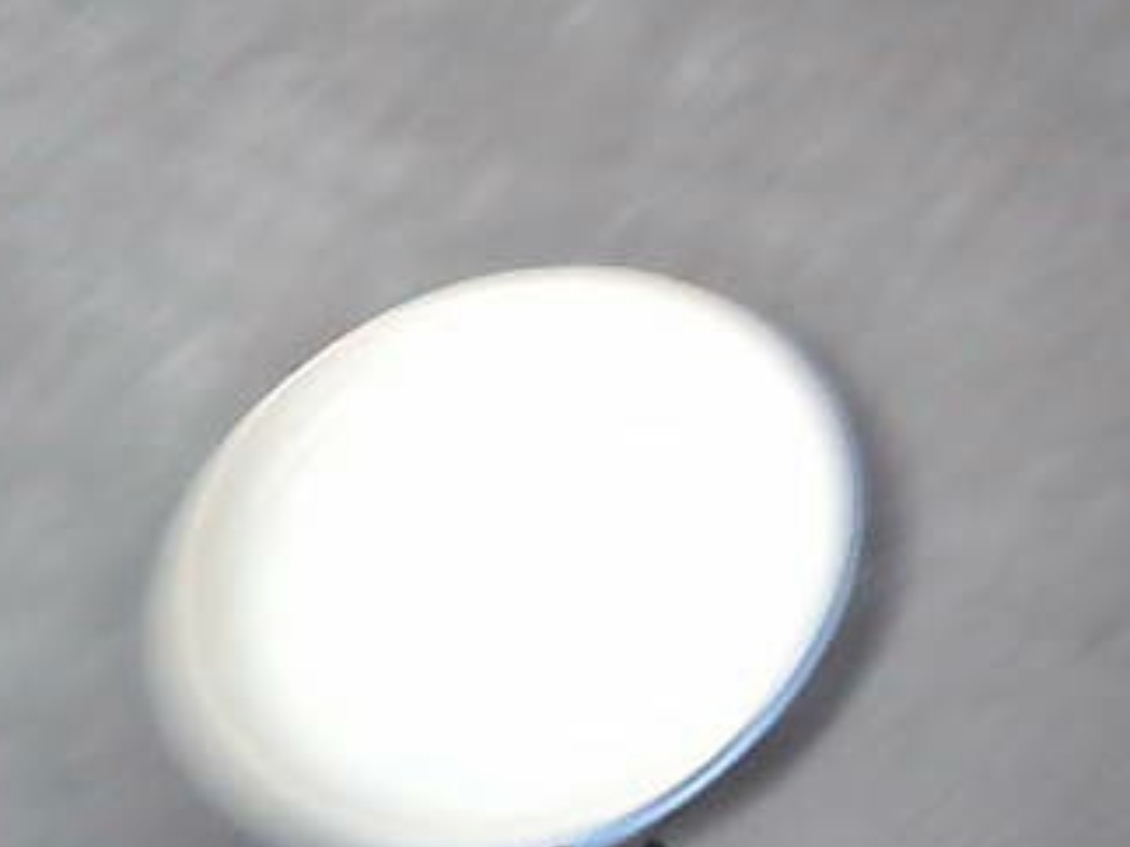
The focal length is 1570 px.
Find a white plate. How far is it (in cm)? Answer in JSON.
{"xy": [505, 572], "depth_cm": 48.8}
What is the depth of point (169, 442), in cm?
56.3
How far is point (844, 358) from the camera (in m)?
0.508
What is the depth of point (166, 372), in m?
0.581
